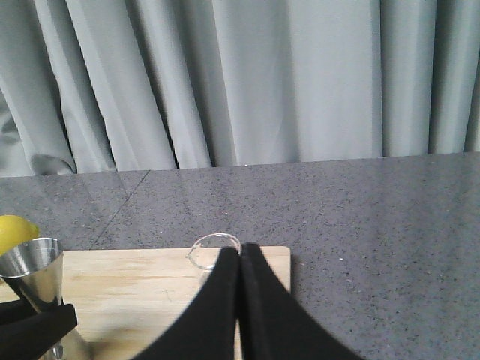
> Say whether the jigger @ (31, 266) is left of the gripper. Yes or no?
yes
> Tell me how much farther the gripper must advance to line up with the jigger @ (31, 266). Roughly is fine. Use a full sentence.
Along the gripper's pointing direction, the jigger @ (31, 266) lies ahead of the fingertips by 15 cm.
